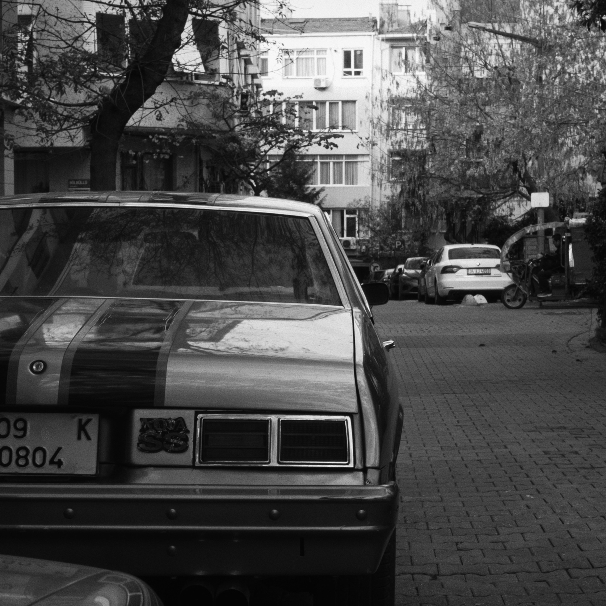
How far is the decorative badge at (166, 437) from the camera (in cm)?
333.0
